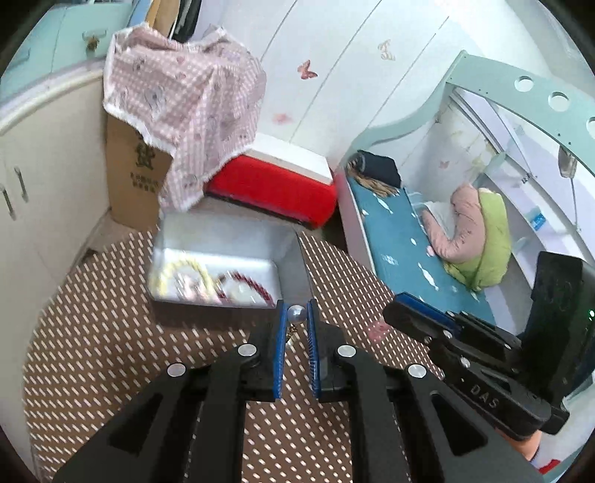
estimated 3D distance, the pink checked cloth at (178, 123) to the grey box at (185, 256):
56.8 cm
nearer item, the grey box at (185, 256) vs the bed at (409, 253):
the grey box
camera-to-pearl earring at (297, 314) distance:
11.2 cm
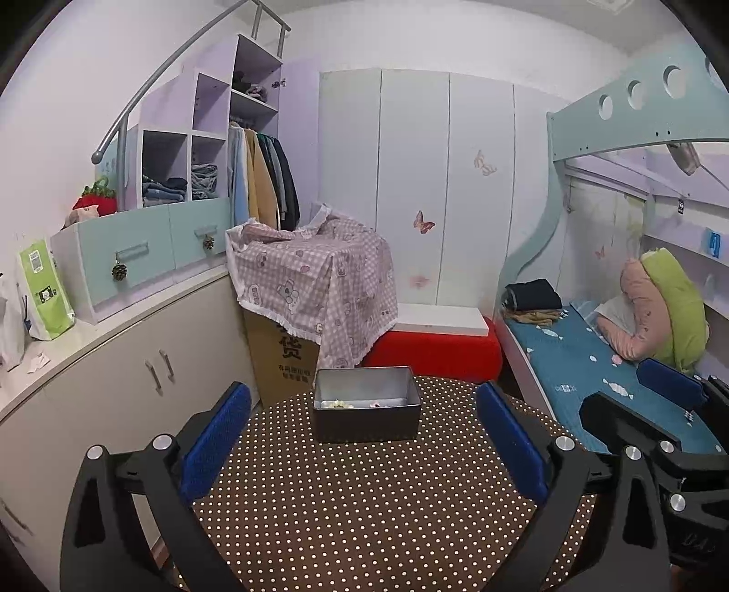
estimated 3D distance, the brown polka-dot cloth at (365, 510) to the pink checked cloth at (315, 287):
77.4 cm
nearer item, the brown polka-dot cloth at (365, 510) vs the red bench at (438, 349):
the brown polka-dot cloth
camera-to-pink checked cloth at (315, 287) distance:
95.4 cm
